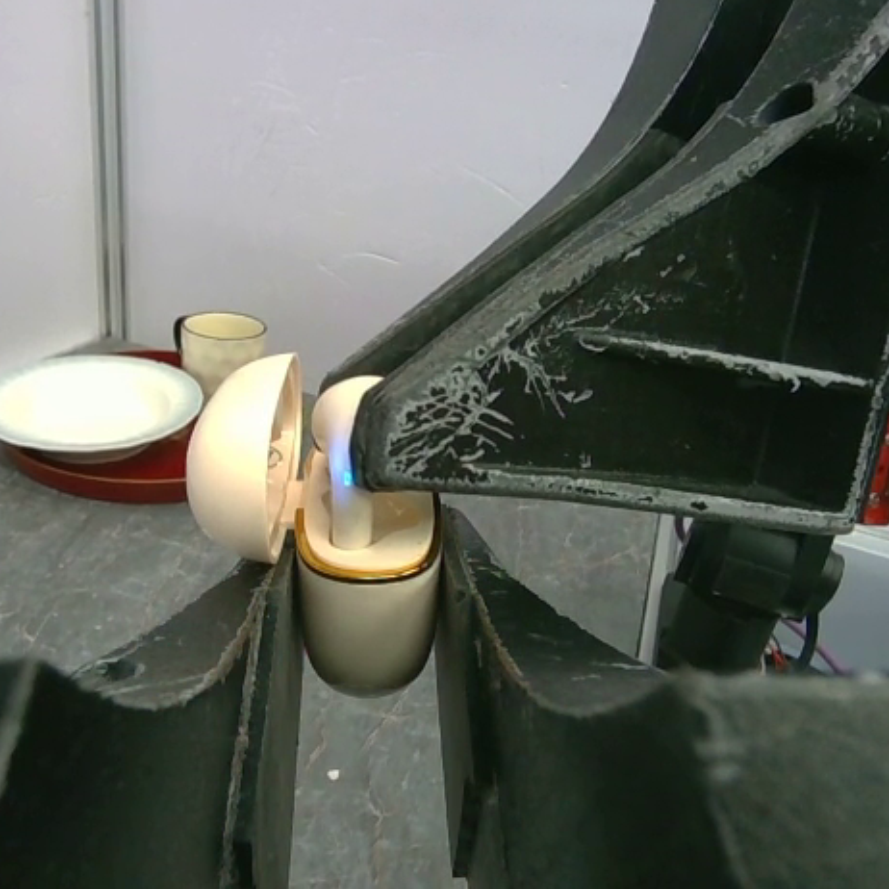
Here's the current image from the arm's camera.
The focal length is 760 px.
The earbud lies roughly 0.041 metres from the fingertips.
